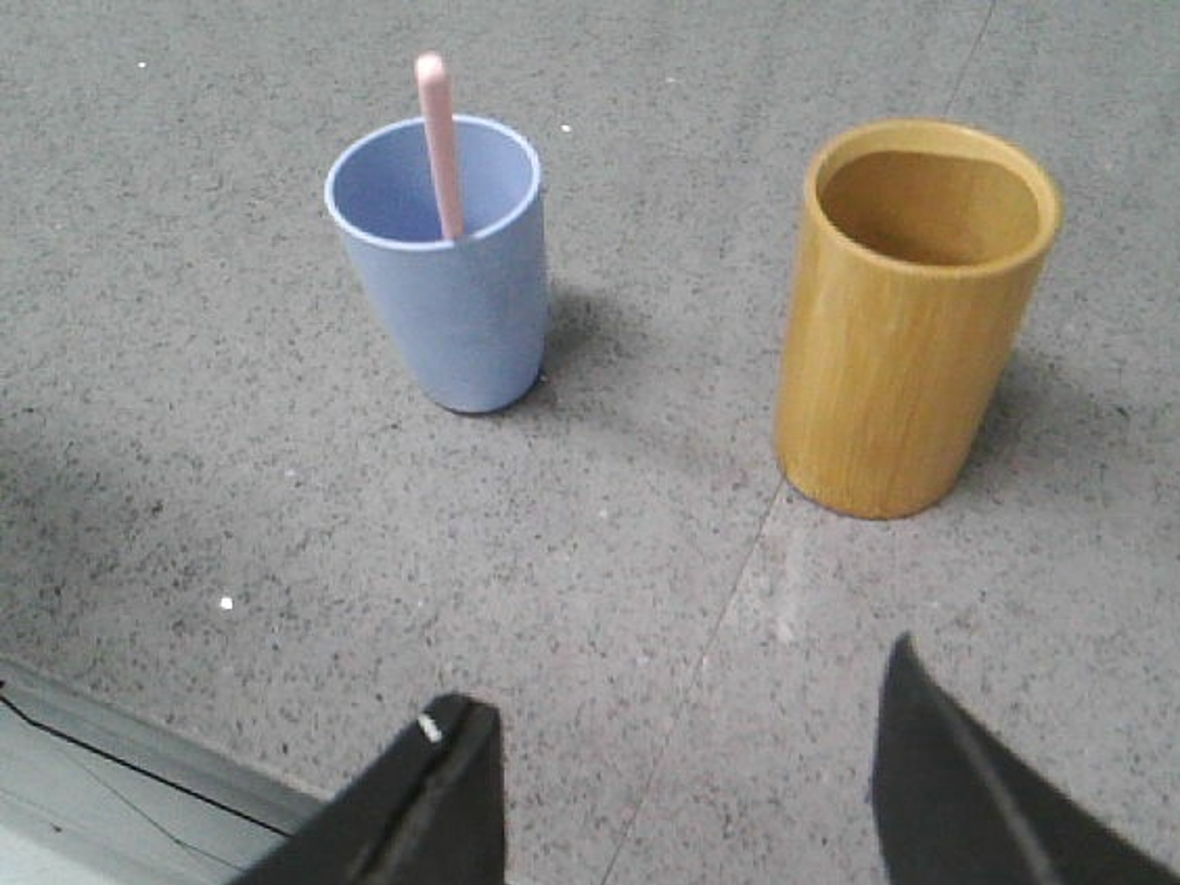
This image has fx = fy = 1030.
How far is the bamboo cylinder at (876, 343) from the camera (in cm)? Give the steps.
Physical span ≈ 14.7 cm
Opposite edges: (815, 499), (963, 126)
Span in the image = √((963 - 815)² + (499 - 126)²) = 401 px
Depth = focal length · physical span / span in the image = 1030 · 14.7 / 401 = 37.8 cm
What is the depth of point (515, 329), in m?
0.411
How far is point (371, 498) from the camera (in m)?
0.424
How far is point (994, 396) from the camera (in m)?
0.454
